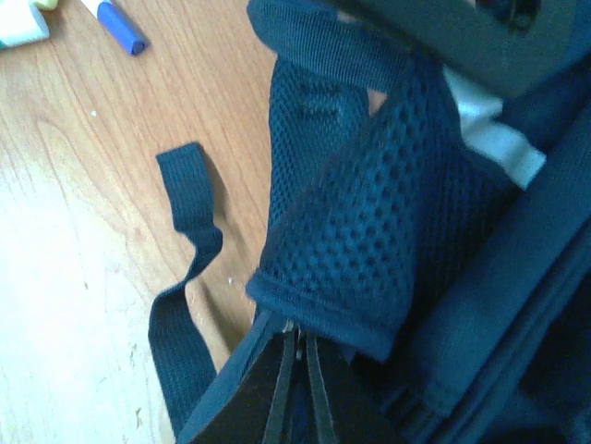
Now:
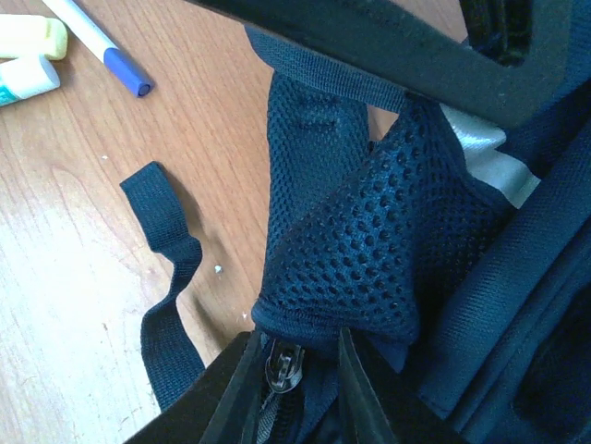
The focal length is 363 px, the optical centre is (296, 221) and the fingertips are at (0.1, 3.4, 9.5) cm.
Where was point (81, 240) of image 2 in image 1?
[65, 196]
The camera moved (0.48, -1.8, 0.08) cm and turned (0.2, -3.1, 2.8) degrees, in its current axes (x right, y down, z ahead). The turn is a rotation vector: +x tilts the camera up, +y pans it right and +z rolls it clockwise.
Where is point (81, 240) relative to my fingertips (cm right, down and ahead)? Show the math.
Match in image 1: (65, 196)
Lens distortion: small
Without the rotation = (65, 196) rotated by (-0.2, 3.1, -2.8) degrees = (91, 209)
Parallax in y = 209 − 240 = -31 px
Pixels from centre = 209 − 221 = -12 px
Depth = (focal length × move down − pixels from centre × move ahead) / parallax = (363 × (-1.8) − (-12) × 0.08) / (-31) = (-653.4 − (-0.96)) / (-31) = -652.44 / (-31) = 21.0 cm
Right of the camera ≈ -12.6 cm
Down from the camera ≈ 1.1 cm
Offset = (right, down, depth) − fingertips = (-12.6, 1.1, 21.0) − (0.1, 3.4, 9.5) = (-12.7, -2.3, 11.5) cm
Between the fingers? no
